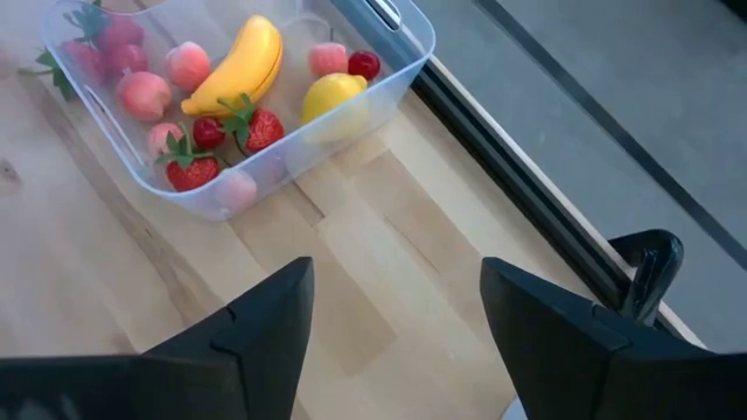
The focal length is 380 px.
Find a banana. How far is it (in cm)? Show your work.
Pixel: (239, 63)
Edges: (209, 116), (277, 30)
Span in pixels = √((277 - 209)² + (116 - 30)²) = 110 px
Physical span ≈ 8.2 cm
Distance from the camera = focal length · physical span / span in pixels = 380 · 8.2 / 110 = 28.3 cm
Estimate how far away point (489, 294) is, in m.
0.102
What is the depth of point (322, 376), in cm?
24.3
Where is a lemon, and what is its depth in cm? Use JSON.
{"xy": [333, 96], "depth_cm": 26.1}
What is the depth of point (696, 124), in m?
1.454
